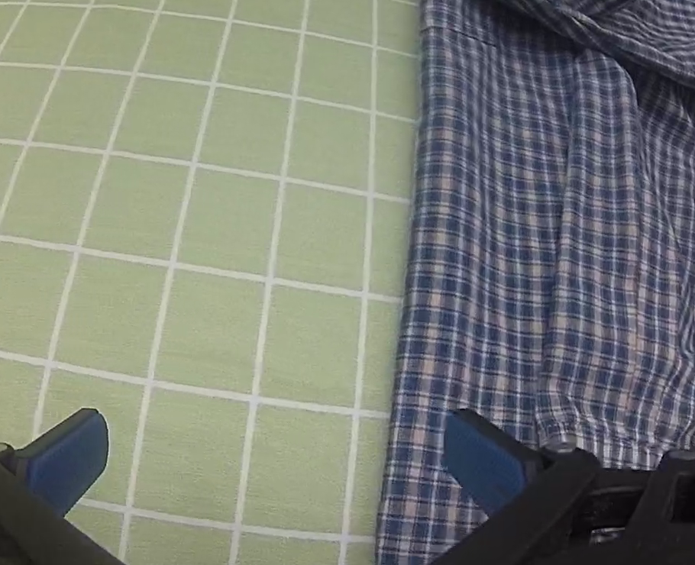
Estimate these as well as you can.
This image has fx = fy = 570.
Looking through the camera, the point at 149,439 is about 19.0cm away.
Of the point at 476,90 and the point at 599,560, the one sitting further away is the point at 476,90.
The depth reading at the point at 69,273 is 20.6cm.
